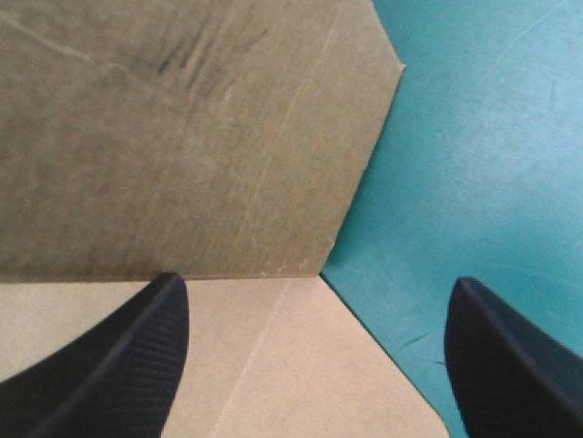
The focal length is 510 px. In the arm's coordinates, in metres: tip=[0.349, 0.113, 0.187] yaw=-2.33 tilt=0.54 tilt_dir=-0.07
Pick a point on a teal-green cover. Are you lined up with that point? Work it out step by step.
Teal-green cover: pixel (504, 176)
Spot straight below the gripper: (404, 262)
Error right in the picture ≈ 0.042 m
Error up in the picture ≈ 0.039 m
Picture right, in the arm's axes = (cos(yaw), sin(yaw)) = (cos(-2.33), sin(-2.33)) = (-0.688, -0.725)
Picture up, in the arm's axes = (-sin(yaw), cos(yaw)) = (0.725, -0.688)
Move = error right · picture right + error up · picture up = 0.042 · (-0.688, -0.725) + 0.039 · (0.725, -0.688) = (-0.001, -0.057) m
Target = tip + move = (0.349, 0.113) + (-0.001, -0.057) = (0.348, 0.056) m
Distance to move = √((-0.001)² + (-0.057)²) = 0.057 m
Lined up (within 0.02 m)? 0.057 ≥ 0.02, so no
